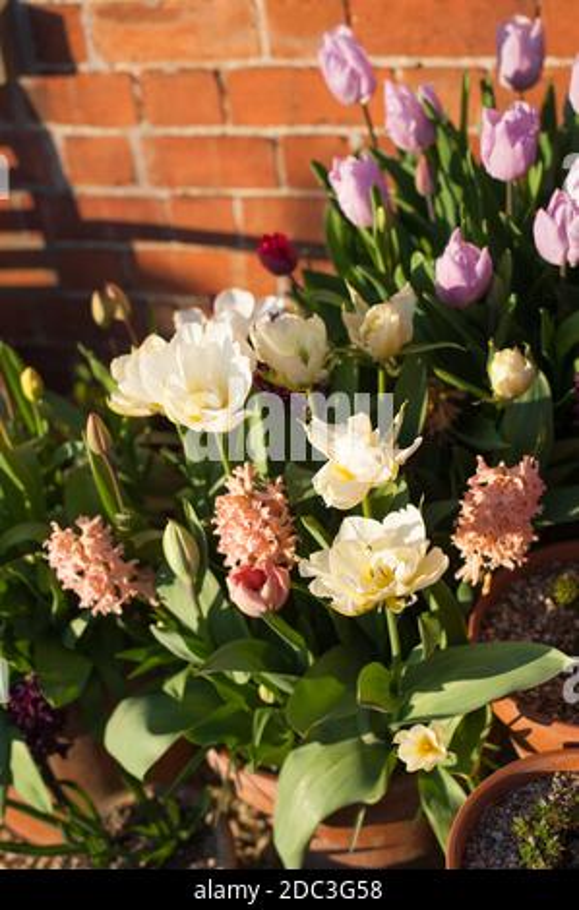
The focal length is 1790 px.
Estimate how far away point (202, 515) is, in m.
1.669
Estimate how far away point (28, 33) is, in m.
2.092
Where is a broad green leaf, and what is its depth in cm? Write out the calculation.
Position in the image: (475, 678)
Opposite edges: (403, 697), (562, 653)
Apparent span = √((562 - 403)² + (697 - 653)²) = 165 px
Actual span ≈ 13.8 cm
Distance = focal length × actual span / apparent span = 1790 × 13.8 / 165 = 149.7 cm
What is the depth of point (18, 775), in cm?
171.7
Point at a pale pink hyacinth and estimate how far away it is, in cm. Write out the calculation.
Position in the image: (498, 517)
Opposite edges: (473, 583), (525, 455)
Apparent span = √((525 - 473)² + (583 - 455)²) = 138 px
Actual span ≈ 11.1 cm
Distance = focal length × actual span / apparent span = 1790 × 11.1 / 138 = 144.0 cm
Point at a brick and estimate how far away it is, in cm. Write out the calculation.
Position in the image: (196, 270)
Opposite edges: (134, 266), (270, 275)
Apparent span = √((270 - 134)² + (275 - 266)²) = 136 px
Actual span ≈ 17.3 cm
Distance = focal length × actual span / apparent span = 1790 × 17.3 / 136 = 227.7 cm
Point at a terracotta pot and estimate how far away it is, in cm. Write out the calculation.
Position in the image: (335, 833)
Opposite edges: (210, 763), (438, 852)
Apparent span = √((438 - 210)² + (852 - 763)²) = 245 px
Actual span ≈ 22.9 cm
Distance = focal length × actual span / apparent span = 1790 × 22.9 / 245 = 167.3 cm
